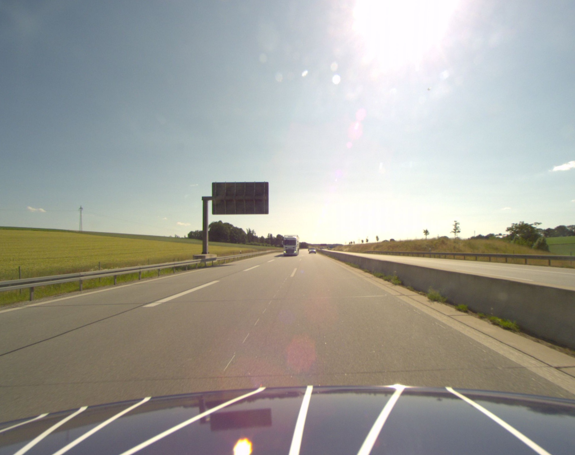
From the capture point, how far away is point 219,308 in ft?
25.3

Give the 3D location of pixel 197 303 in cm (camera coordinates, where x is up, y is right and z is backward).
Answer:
(-241, -283, -868)

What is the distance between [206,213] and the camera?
112ft

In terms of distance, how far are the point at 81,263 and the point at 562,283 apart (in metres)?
43.3

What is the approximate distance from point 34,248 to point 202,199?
152 ft

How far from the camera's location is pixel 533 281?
11150 mm

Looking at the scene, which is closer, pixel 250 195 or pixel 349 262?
pixel 349 262

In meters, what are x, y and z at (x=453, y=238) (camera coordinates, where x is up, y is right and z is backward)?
(-1.90, 30.10, -46.56)

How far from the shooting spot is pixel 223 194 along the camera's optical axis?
3478 centimetres

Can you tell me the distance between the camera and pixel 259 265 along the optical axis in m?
26.2

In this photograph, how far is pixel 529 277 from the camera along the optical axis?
12.5 meters

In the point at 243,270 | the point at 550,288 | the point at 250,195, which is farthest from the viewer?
the point at 250,195

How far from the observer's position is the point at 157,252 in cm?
5696

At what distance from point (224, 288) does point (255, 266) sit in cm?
1347

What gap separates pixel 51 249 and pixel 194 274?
54460 millimetres

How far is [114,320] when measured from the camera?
699 cm

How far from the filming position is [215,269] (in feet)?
77.1

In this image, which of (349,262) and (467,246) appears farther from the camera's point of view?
(467,246)

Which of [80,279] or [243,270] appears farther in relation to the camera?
[243,270]

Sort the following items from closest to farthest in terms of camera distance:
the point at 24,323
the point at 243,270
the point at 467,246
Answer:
the point at 24,323 < the point at 243,270 < the point at 467,246

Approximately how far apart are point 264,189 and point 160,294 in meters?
24.7

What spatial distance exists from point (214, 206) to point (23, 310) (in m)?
26.2

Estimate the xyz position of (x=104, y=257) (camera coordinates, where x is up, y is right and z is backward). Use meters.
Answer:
(-4.62, -27.52, -43.41)
